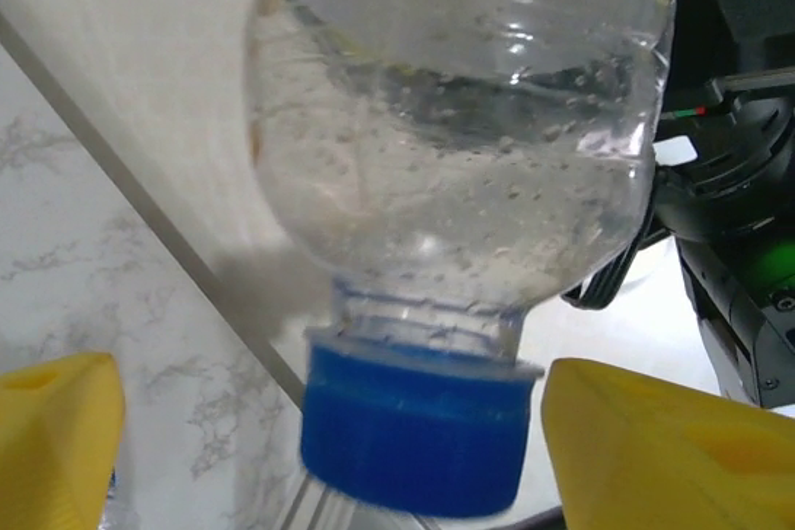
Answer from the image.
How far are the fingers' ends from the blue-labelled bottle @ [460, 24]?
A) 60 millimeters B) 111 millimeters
A) 60 millimeters
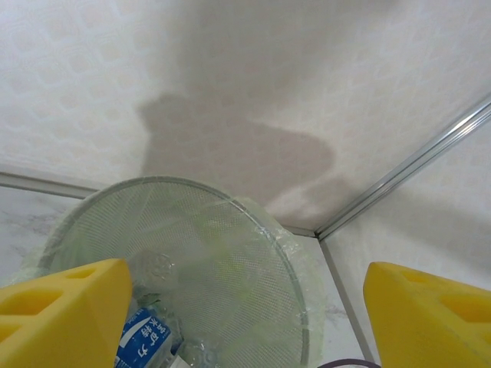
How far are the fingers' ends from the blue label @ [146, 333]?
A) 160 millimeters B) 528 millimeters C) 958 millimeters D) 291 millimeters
D) 291 millimeters
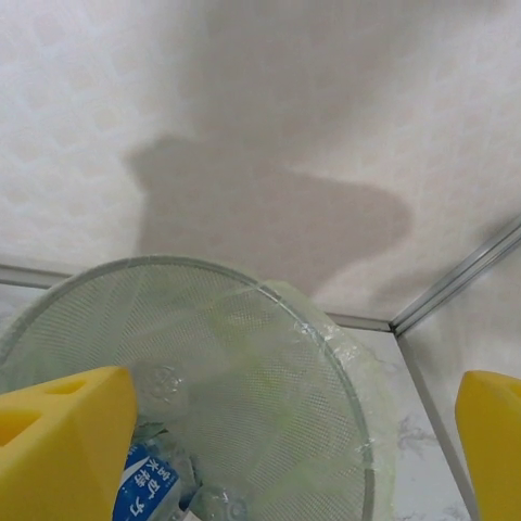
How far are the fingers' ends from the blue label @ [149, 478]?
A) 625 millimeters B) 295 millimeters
B) 295 millimeters
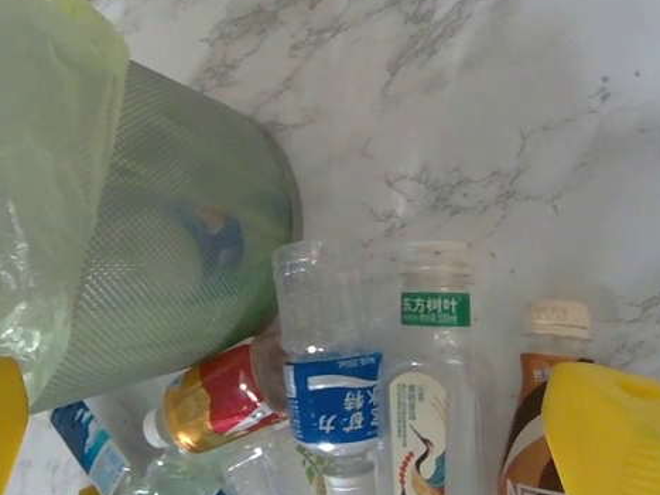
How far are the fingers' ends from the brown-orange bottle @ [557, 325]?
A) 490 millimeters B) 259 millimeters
B) 259 millimeters
